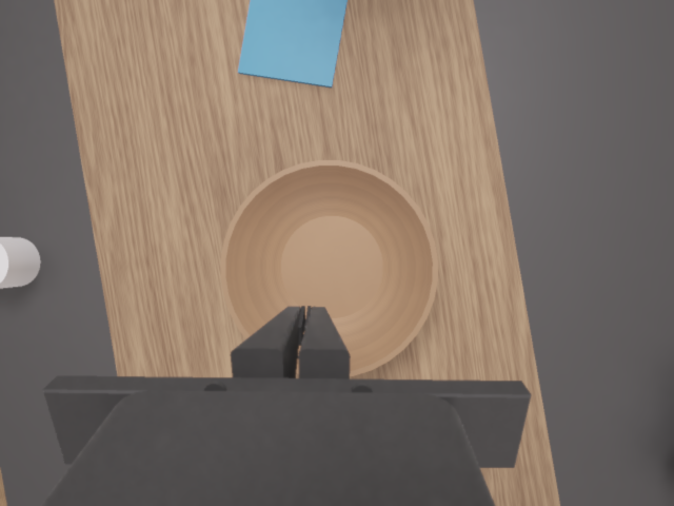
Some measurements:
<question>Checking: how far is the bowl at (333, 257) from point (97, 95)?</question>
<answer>~192mm</answer>
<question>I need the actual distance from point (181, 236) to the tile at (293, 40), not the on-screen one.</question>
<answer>~146mm</answer>
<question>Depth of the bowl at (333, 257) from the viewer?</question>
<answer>~243mm</answer>
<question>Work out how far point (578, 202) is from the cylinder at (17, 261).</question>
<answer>~354mm</answer>
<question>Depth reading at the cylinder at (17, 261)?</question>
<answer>~244mm</answer>
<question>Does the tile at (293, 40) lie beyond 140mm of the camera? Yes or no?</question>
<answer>Yes</answer>
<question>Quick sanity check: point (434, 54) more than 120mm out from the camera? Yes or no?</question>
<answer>Yes</answer>
